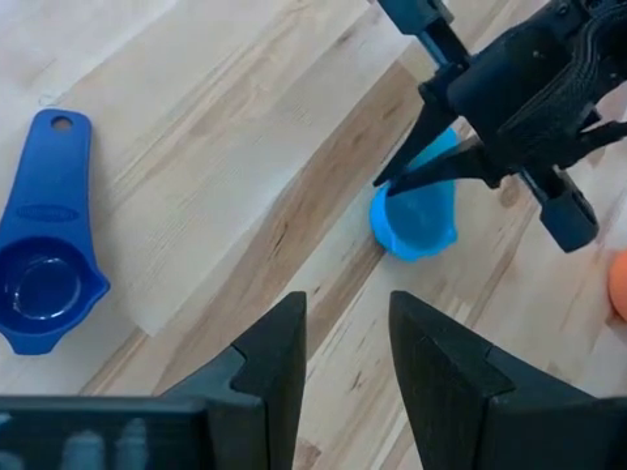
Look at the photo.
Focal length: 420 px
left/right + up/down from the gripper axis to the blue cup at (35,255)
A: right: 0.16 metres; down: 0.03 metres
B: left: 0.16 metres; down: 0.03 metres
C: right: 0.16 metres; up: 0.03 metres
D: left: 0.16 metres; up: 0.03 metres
B
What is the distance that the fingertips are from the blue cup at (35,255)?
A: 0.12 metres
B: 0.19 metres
B
